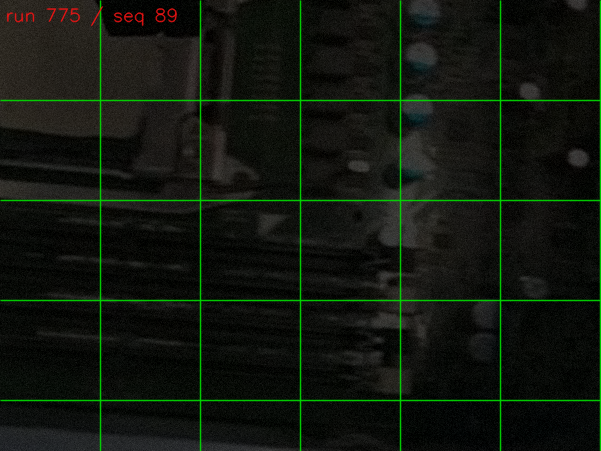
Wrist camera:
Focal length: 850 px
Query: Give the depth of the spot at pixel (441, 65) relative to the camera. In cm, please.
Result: about 24.8 centimeters
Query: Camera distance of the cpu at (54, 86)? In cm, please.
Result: about 22.3 centimeters
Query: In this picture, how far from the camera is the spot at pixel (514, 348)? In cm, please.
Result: about 23.9 centimeters
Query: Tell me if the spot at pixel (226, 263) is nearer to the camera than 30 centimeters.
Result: yes
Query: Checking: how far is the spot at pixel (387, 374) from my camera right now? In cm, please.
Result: about 22.7 centimeters
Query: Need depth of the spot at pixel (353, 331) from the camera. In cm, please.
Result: about 23.0 centimeters
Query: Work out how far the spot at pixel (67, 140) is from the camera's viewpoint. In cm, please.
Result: about 22.4 centimeters
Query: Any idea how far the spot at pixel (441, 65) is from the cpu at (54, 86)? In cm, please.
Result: about 10.6 centimeters
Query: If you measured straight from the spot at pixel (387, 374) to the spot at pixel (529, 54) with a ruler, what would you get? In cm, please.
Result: about 9.9 centimeters
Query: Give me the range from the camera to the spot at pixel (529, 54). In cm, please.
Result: about 25.3 centimeters
